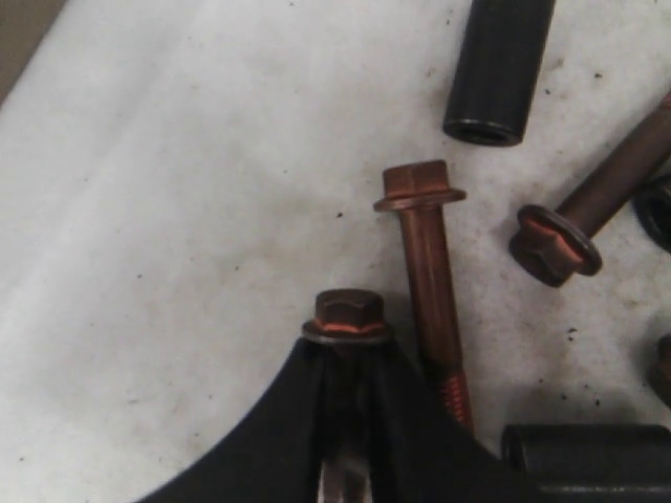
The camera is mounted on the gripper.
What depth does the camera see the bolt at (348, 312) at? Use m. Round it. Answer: 0.11
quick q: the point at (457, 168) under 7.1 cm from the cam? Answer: no
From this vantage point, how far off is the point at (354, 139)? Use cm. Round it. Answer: 12
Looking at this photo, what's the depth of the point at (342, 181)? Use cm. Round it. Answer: 12
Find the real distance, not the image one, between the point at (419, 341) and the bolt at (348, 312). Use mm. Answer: 20
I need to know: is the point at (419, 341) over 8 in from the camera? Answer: no
